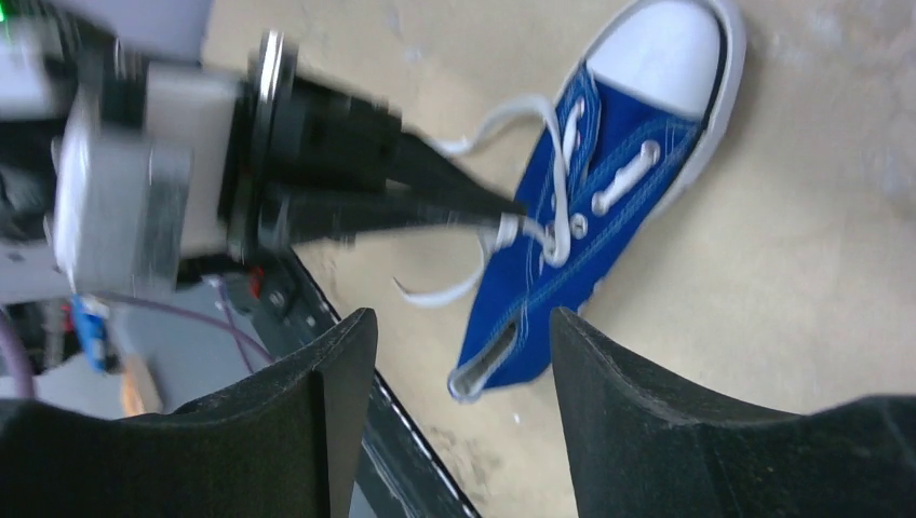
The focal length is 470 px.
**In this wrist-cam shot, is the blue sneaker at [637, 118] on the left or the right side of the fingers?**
right

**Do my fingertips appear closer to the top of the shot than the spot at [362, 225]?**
no

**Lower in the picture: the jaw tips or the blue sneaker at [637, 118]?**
the jaw tips

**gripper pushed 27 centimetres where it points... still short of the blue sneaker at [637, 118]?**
no

